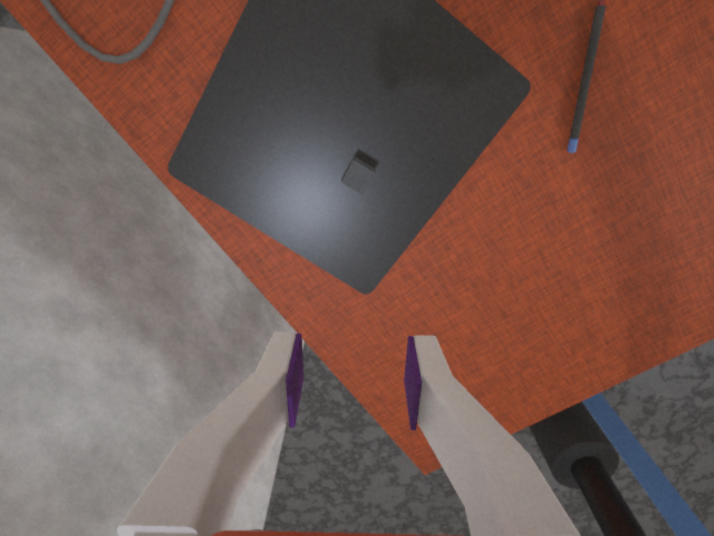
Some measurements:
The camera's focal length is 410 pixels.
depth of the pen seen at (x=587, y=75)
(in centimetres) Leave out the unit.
37.9
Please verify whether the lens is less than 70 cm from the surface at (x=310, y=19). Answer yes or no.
Yes
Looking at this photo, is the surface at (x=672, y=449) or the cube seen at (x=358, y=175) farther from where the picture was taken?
surface at (x=672, y=449)
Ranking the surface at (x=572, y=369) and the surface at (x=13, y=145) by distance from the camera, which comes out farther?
surface at (x=13, y=145)
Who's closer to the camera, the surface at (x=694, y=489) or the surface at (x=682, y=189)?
surface at (x=682, y=189)
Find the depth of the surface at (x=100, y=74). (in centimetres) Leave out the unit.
38.9
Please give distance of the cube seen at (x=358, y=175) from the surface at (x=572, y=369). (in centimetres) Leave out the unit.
37.0
